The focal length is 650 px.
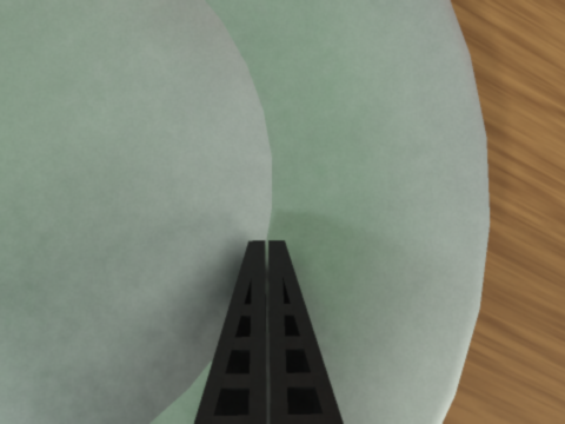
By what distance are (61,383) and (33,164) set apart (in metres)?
0.05

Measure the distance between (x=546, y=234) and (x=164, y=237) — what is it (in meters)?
0.11

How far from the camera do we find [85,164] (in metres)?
0.16

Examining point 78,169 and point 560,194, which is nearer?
point 78,169

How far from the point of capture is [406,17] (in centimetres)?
17.2

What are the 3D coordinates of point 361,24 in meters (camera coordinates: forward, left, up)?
(0.173, -0.021, 0.050)

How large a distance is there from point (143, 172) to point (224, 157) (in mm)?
21

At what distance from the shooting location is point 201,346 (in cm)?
16.3

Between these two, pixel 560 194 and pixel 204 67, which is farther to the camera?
pixel 560 194

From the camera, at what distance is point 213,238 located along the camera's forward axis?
0.17 m

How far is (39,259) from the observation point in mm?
157

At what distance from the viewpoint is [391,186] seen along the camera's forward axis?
17.0 cm

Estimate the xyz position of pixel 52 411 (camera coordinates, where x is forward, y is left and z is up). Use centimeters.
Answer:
(15.4, 5.5, -4.7)

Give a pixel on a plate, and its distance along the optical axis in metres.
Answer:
(157,193), 0.165 metres

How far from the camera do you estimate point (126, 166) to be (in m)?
0.16

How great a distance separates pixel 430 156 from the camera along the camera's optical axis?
0.559 feet

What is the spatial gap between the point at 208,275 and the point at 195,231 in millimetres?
12
